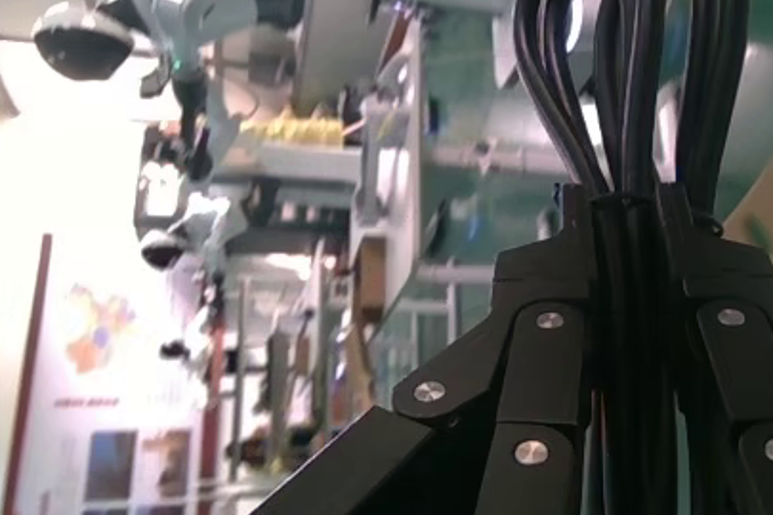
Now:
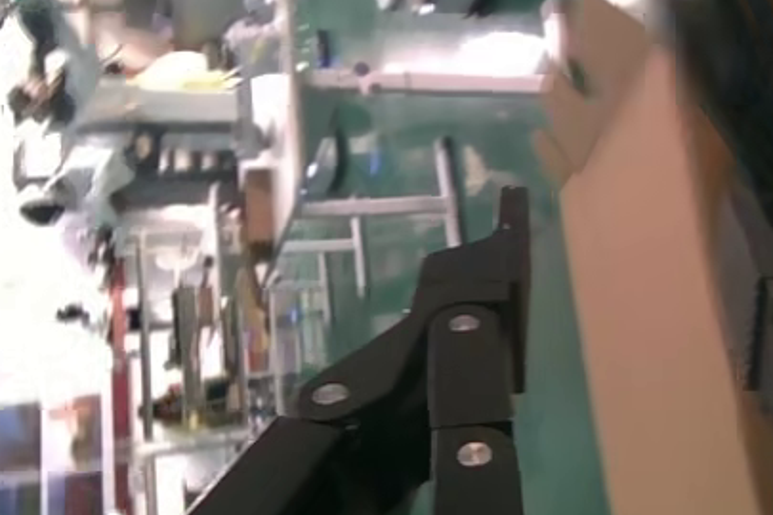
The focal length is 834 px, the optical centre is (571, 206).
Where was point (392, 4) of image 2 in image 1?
[508, 83]
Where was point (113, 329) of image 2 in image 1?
[211, 368]
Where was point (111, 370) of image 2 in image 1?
[204, 409]
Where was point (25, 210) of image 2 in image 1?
[148, 251]
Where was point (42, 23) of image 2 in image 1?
[196, 91]
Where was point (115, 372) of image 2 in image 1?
[207, 411]
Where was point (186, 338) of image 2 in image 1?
[277, 383]
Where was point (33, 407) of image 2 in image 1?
[130, 437]
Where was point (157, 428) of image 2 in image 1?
[241, 469]
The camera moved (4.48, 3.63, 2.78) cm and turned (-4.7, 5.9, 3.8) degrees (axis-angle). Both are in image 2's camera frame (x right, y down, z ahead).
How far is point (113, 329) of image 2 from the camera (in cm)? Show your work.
Same point in image 1: (211, 368)
Lens distortion: small
With the camera's turn undone = (211, 368) rotated by (4.7, -5.9, -3.8) degrees = (120, 332)
Disparity in x = 120 - 113 = 7 px, too small to triangulate
Estimated depth ≈ 582.5 cm
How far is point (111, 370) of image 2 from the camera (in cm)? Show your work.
Same point in image 1: (204, 409)
Lens distortion: small
With the camera's turn undone = (204, 409) rotated by (4.7, -5.9, -3.8) degrees = (117, 374)
Disparity in x = 117 - 111 = 6 px, too small to triangulate
Estimated depth ≈ 678.8 cm
